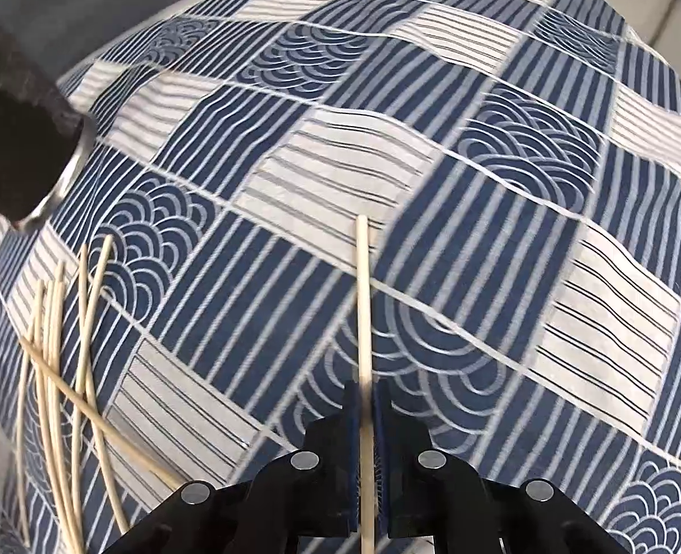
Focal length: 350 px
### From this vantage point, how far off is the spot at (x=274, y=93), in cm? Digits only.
18.4

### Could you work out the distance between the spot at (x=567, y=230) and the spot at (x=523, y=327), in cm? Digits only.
5.1

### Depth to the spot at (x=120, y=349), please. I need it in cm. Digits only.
14.8

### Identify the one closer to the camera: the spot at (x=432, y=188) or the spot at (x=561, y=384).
spot at (x=561, y=384)

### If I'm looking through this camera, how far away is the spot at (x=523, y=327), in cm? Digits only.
12.4

